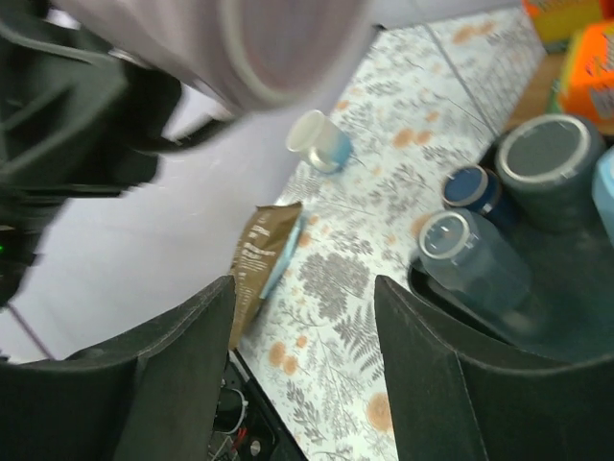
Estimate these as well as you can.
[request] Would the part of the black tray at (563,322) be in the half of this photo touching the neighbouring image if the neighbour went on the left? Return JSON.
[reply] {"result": "no"}
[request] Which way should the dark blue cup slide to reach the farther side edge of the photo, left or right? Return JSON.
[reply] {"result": "left"}
